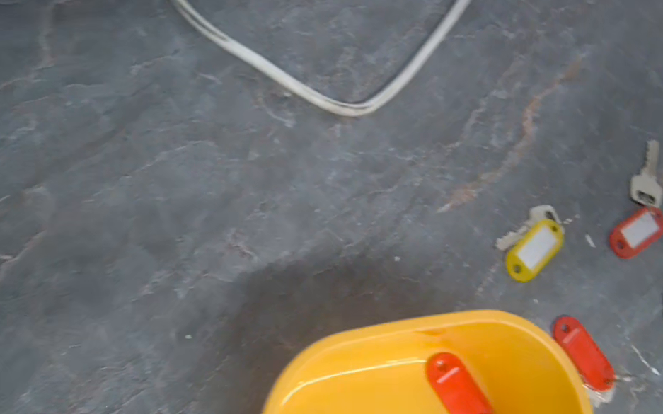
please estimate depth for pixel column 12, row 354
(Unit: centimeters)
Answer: 21.7 cm
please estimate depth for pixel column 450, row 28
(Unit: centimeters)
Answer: 38.0 cm
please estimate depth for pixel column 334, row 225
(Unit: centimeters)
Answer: 30.1 cm
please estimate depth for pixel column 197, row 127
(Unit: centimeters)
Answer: 29.2 cm
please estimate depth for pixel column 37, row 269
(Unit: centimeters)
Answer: 23.5 cm
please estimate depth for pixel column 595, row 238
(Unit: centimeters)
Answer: 36.2 cm
